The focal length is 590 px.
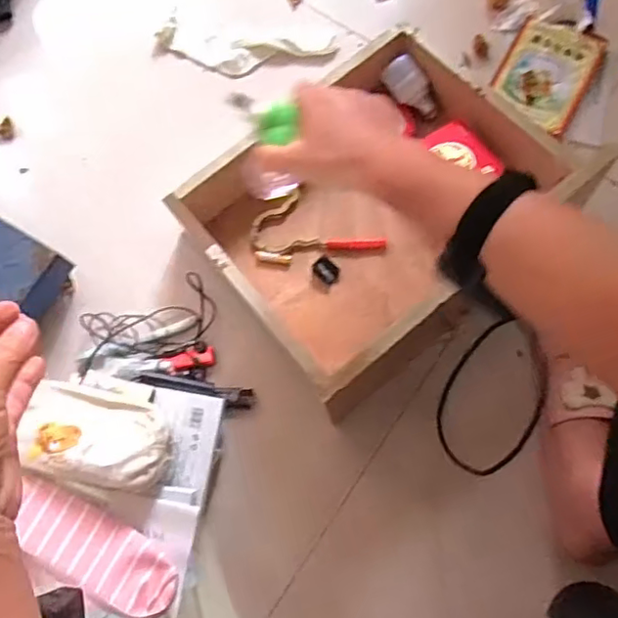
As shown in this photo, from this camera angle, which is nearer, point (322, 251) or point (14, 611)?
point (14, 611)

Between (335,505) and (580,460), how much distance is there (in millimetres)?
271

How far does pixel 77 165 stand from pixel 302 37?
344mm

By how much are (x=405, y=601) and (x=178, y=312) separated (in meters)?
0.426

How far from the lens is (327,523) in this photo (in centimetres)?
68.0

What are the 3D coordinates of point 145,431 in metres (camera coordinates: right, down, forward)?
(-0.165, 0.124, 0.597)

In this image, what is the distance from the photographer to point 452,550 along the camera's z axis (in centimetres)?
67.5

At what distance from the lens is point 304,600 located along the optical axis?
2.173ft

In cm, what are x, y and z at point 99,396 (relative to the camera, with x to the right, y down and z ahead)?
(-22.2, 9.3, 62.8)

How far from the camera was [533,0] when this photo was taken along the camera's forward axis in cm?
78.8

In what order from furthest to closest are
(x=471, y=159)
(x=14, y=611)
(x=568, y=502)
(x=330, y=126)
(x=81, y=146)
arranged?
(x=81, y=146) → (x=471, y=159) → (x=568, y=502) → (x=330, y=126) → (x=14, y=611)

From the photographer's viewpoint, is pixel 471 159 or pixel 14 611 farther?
pixel 471 159

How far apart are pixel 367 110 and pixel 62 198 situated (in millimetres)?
498

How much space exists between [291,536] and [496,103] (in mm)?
552

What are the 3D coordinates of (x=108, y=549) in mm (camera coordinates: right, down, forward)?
(-197, 235, 579)

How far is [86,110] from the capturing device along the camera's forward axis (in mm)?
799

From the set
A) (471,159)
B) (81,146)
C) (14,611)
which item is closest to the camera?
(14,611)

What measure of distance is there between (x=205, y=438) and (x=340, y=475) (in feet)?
0.539

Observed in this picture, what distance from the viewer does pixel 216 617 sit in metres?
0.643

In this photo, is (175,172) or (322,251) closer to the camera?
(322,251)

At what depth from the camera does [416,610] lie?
67.3cm

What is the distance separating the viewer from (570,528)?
63.6 cm

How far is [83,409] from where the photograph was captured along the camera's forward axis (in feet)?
1.983
